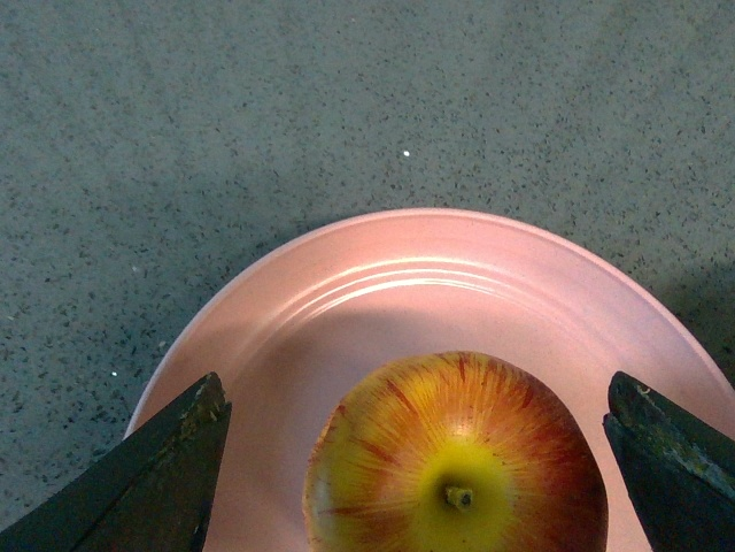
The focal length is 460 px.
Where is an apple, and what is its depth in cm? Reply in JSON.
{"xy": [459, 459], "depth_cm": 10.0}
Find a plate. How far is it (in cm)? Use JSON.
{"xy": [378, 276], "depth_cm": 18.1}
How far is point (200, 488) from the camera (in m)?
0.09
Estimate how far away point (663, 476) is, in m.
0.08
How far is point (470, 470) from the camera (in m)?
0.10
